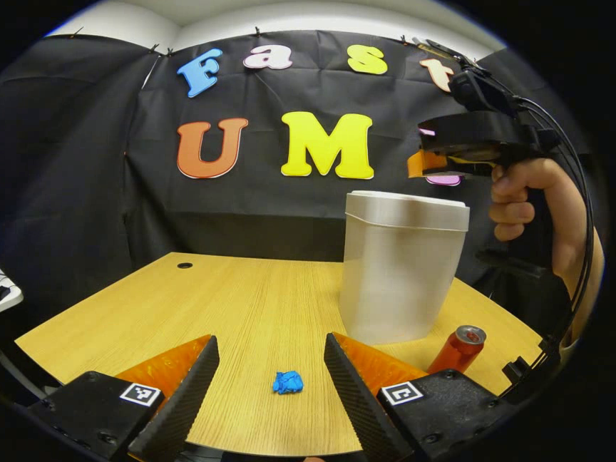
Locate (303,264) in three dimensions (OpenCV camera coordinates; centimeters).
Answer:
(-1.3, 12.1, 71.4)

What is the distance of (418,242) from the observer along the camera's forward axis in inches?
11.46

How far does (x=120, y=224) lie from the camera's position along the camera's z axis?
2.271 feet

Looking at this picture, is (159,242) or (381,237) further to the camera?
(159,242)

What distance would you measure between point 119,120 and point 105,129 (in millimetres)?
90

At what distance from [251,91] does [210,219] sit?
0.620 metres

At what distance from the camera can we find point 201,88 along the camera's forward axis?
2.320 feet

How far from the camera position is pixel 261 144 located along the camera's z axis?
0.759 meters

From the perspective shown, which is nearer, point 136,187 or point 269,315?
point 269,315

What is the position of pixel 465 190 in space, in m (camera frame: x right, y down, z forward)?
(0.652, -0.199, 0.757)

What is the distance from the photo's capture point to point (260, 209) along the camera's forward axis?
0.746 m

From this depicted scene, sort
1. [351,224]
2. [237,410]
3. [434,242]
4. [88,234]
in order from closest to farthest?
[237,410]
[434,242]
[351,224]
[88,234]

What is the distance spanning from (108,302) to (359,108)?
1.041 meters

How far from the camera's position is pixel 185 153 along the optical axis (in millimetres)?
736

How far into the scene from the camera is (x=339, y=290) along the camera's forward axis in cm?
54.2

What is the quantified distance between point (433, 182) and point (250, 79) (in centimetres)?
86.0

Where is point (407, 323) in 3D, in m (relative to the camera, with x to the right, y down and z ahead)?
(0.172, 0.169, 0.326)

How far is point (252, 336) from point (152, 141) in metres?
0.899

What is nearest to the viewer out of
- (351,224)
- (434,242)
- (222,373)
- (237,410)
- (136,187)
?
(237,410)

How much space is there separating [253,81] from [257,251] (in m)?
0.797

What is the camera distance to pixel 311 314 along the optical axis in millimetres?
421

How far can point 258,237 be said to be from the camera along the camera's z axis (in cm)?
75.9

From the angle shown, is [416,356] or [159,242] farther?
[159,242]
